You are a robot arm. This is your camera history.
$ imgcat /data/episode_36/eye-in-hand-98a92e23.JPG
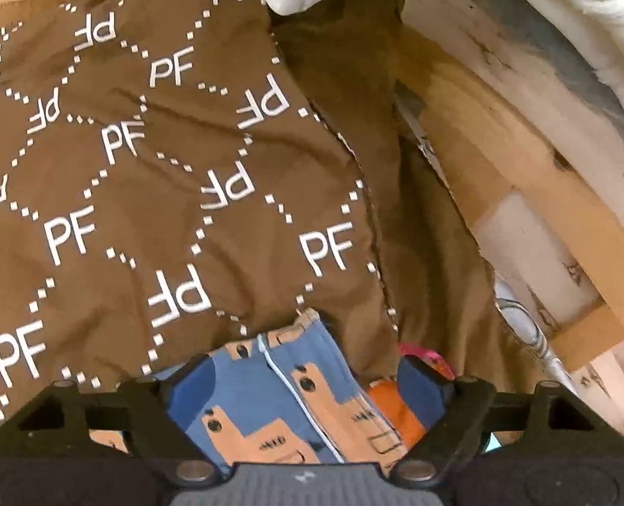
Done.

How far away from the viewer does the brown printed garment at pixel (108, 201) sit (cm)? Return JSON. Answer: {"answer_cm": 20.4}
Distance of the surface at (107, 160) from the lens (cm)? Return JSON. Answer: {"answer_cm": 21.2}
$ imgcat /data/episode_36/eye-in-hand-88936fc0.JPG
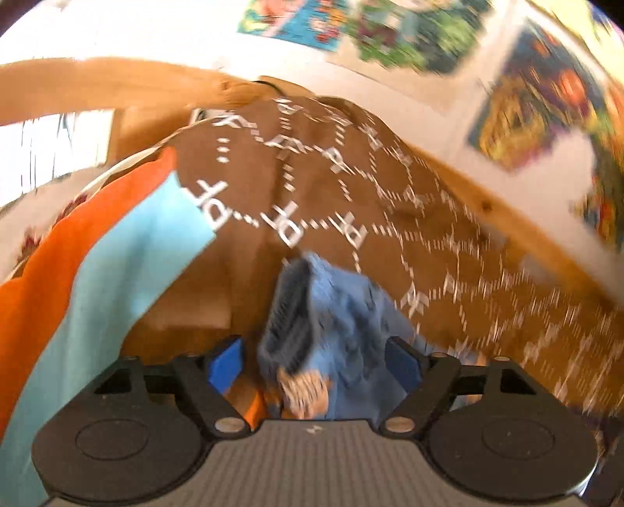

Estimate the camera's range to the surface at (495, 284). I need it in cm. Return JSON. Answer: {"answer_cm": 42.1}
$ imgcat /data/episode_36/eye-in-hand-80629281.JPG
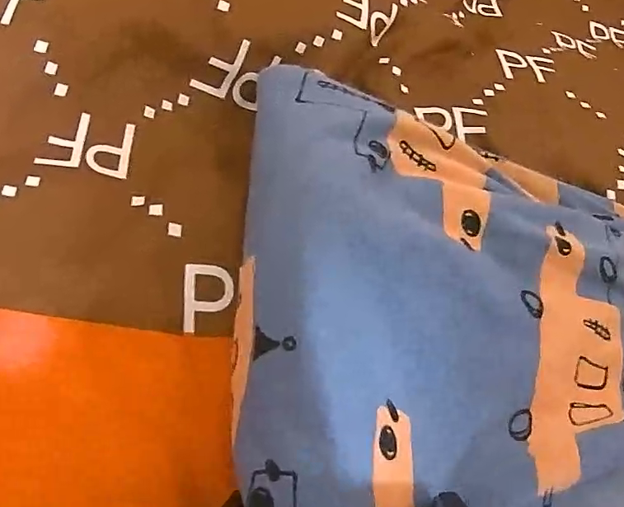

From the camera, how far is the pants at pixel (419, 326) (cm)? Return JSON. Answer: {"answer_cm": 16.7}
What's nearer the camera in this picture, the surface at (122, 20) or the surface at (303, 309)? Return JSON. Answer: {"answer": "surface at (303, 309)"}
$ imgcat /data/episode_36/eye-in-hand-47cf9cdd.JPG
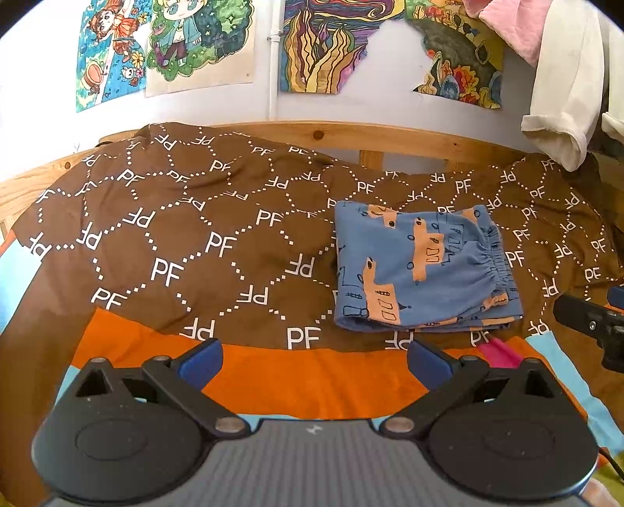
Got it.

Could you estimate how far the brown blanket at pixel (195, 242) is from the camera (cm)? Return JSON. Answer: {"answer_cm": 30.6}
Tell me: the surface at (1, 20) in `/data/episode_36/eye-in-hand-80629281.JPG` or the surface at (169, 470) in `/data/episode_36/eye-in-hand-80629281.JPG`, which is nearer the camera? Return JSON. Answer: {"answer": "surface at (169, 470) in `/data/episode_36/eye-in-hand-80629281.JPG`"}
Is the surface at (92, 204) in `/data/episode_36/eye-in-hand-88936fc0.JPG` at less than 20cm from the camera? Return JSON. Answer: {"answer": true}
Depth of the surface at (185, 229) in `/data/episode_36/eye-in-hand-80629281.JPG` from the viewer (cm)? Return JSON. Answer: {"answer_cm": 20.0}
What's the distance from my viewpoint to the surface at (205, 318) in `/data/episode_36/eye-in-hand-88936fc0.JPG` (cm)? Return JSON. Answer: {"answer_cm": 13.9}
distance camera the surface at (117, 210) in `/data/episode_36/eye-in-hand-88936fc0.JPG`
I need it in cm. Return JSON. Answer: {"answer_cm": 10.4}
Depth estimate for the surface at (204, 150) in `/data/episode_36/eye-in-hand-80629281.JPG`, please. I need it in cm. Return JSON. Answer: {"answer_cm": 22.4}
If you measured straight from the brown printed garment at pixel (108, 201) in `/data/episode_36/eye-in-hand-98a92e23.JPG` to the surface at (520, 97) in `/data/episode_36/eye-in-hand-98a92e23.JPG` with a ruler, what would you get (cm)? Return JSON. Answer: {"answer_cm": 36.5}
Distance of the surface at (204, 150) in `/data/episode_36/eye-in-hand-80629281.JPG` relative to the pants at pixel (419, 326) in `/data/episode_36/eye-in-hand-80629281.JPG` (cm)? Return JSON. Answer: {"answer_cm": 10.7}
